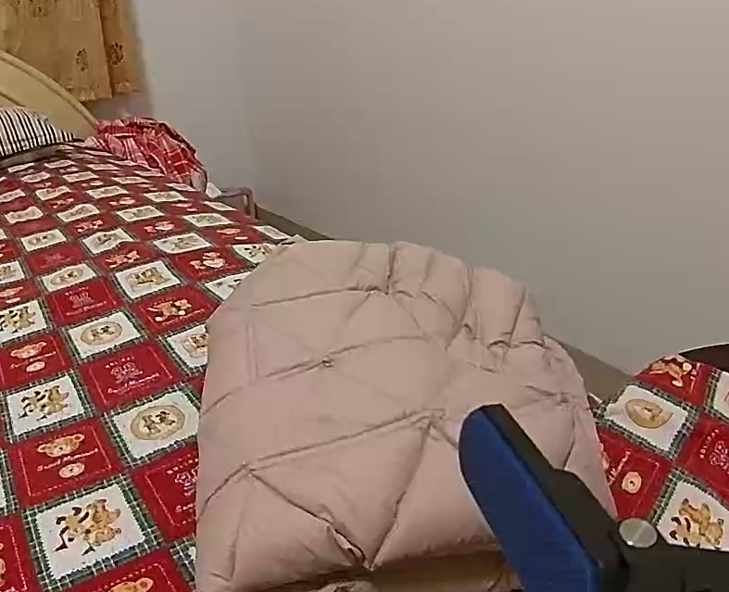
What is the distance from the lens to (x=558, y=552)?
85mm

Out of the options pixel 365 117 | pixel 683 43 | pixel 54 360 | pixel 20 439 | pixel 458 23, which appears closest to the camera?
pixel 20 439

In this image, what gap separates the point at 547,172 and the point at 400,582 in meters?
1.21

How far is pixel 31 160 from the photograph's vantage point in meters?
1.34

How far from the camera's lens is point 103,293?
720 mm

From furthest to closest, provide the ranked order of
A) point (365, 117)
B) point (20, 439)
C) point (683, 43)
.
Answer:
point (365, 117) > point (683, 43) > point (20, 439)

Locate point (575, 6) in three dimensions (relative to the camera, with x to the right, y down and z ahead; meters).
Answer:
(0.512, -0.614, 1.110)

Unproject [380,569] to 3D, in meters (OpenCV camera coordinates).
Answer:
(0.017, 0.156, 0.304)

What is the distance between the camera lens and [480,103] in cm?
140.7

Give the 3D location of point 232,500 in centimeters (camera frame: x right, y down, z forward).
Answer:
(-7.7, 13.0, 33.9)

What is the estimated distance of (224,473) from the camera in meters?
0.36

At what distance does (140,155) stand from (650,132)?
141.2 centimetres

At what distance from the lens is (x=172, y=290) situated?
72.9 cm

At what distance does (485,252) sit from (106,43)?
143.0 cm

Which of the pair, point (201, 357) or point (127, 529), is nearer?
point (127, 529)

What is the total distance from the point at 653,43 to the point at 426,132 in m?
0.72

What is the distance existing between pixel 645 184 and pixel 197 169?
51.37 inches

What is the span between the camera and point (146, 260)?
80.5cm

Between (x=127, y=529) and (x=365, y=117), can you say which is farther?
(x=365, y=117)

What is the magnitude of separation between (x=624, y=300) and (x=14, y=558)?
4.441 ft

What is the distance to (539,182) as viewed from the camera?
138.5 centimetres

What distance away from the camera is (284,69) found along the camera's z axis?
188.3cm
